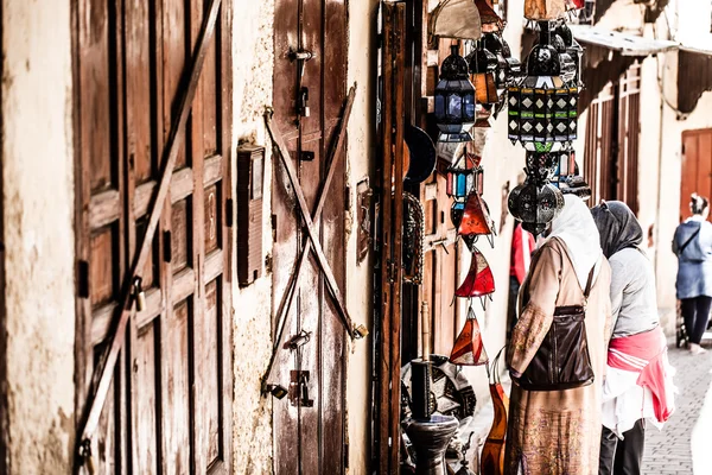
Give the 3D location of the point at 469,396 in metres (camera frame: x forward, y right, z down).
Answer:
(7.75, 0.69, 0.97)

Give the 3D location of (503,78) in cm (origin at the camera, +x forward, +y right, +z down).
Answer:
(805, 94, -100)

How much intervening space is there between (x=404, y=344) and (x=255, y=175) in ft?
12.3

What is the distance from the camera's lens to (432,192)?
26.9 ft

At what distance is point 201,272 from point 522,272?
739cm

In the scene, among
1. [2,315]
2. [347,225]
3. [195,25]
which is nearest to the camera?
[2,315]

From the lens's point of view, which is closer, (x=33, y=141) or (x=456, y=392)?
(x=33, y=141)

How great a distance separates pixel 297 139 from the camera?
17.4ft

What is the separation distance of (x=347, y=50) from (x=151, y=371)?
2.90 meters

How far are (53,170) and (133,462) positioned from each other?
924 millimetres

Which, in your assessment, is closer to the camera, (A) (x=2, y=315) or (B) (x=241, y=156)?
(A) (x=2, y=315)

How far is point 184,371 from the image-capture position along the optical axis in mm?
3922

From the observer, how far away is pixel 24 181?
2803 millimetres

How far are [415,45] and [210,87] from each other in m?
3.13

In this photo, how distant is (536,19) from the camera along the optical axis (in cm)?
746

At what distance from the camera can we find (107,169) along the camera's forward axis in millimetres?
3252

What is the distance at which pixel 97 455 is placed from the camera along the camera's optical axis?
3.18 meters

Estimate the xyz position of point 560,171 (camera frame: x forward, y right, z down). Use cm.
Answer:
(850, 137, -44)

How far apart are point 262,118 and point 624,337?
3672mm

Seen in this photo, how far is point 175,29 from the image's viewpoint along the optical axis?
3.74 m

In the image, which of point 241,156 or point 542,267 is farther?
point 542,267

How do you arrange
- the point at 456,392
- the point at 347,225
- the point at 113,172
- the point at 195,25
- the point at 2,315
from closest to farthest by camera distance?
the point at 2,315 < the point at 113,172 < the point at 195,25 < the point at 347,225 < the point at 456,392

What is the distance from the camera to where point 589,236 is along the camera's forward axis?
7172 mm
